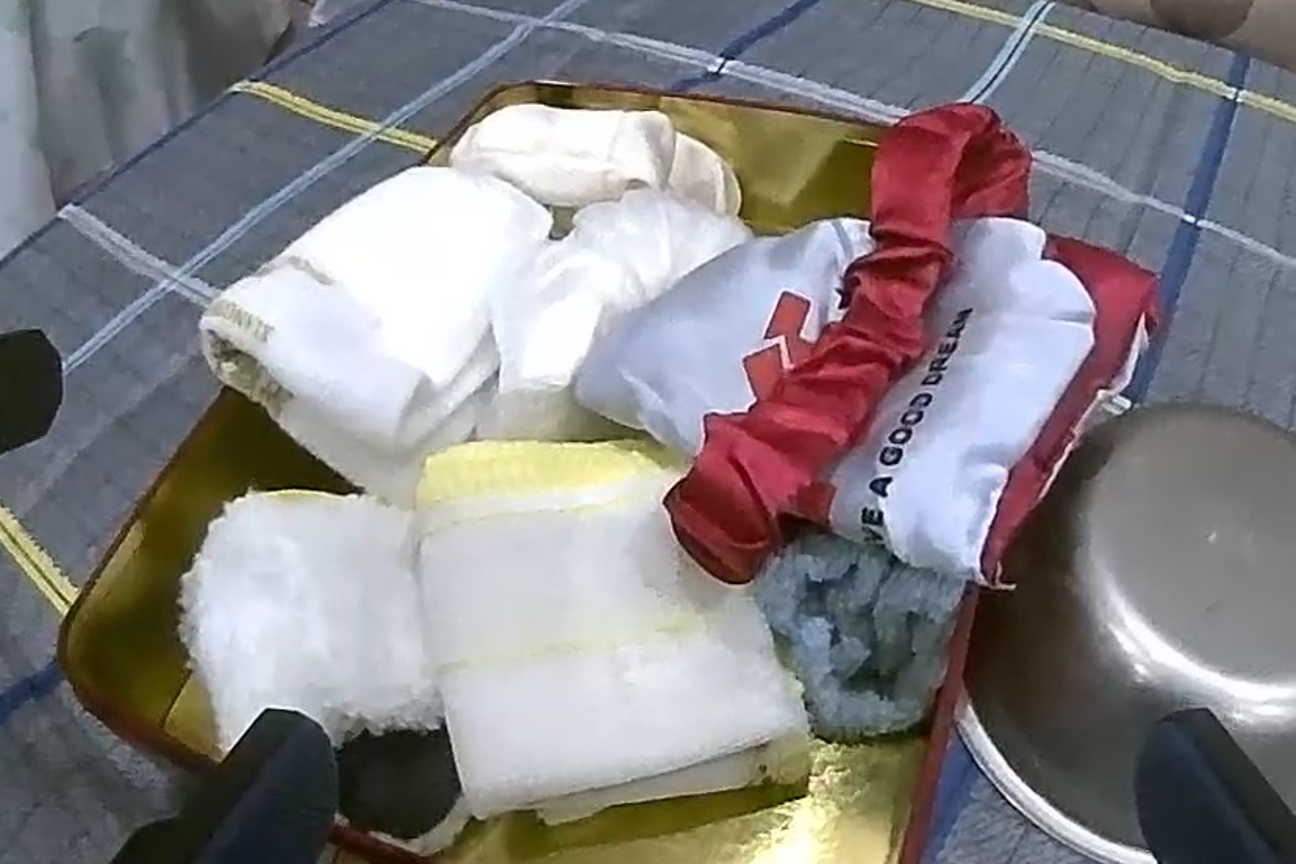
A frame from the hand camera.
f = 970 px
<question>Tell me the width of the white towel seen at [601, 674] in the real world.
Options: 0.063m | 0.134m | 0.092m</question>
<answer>0.063m</answer>
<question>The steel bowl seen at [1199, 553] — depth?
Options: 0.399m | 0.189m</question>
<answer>0.189m</answer>
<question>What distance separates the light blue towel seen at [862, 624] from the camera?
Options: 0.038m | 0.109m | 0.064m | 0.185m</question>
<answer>0.185m</answer>
